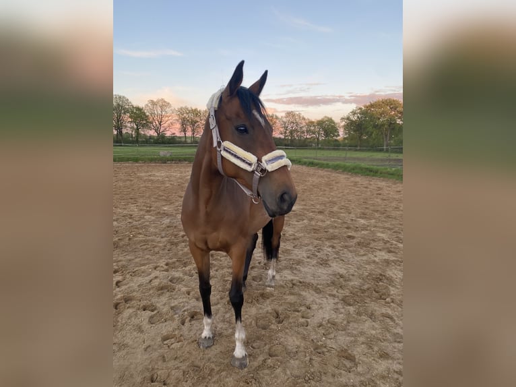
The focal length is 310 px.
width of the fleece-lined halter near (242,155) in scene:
0.32m
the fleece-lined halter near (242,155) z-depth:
1.63m
